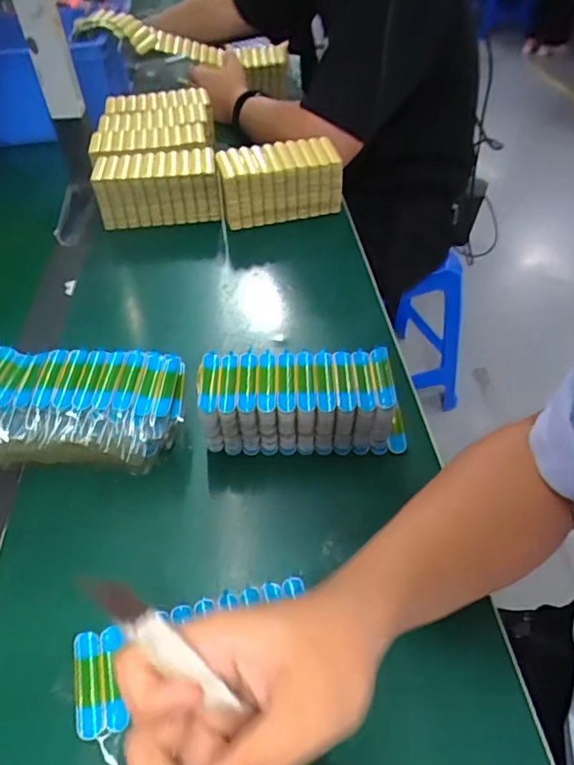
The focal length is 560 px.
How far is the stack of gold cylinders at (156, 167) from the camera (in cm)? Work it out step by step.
Edge pixels: (155, 92), (155, 227)
Actual size ≈ 19.4 cm
Size in the image = 227 - 92 = 135 px
Distance = focal length * actual size / size in the image = 560 * 19.4 / 135 = 80.5 cm
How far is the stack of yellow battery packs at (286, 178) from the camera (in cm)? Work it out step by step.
Edge pixels: (220, 191), (342, 173)
Actual size ≈ 16.7 cm
Size in the image = sqrt((342 - 220)^2 + (191 - 173)^2) = 123 px
Distance = focal length * actual size / size in the image = 560 * 16.7 / 123 = 76.0 cm
